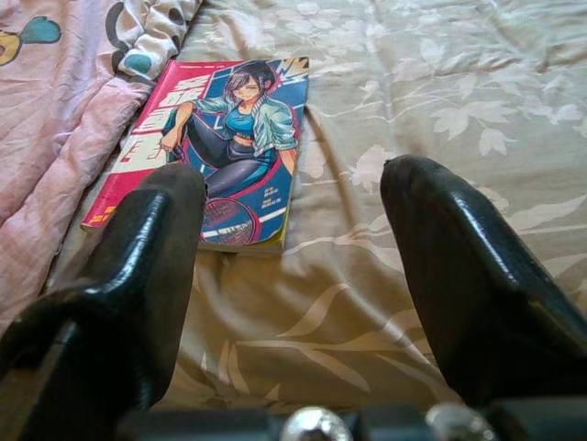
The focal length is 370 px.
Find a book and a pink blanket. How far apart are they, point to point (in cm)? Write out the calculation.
Book: pixel (225, 118), depth ≈ 32.2 cm
Pink blanket: pixel (80, 62), depth ≈ 35.4 cm
Difference in the image plane ≈ 15.9 cm
Depth difference = 35.4 - 32.2 = 3.2 cm
Total distance = √(difference in the image plane² + depth difference²) = √(15.9² + 3.2²) = 16.2 cm
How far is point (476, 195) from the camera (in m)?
0.069
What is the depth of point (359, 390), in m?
0.257
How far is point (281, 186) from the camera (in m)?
0.271
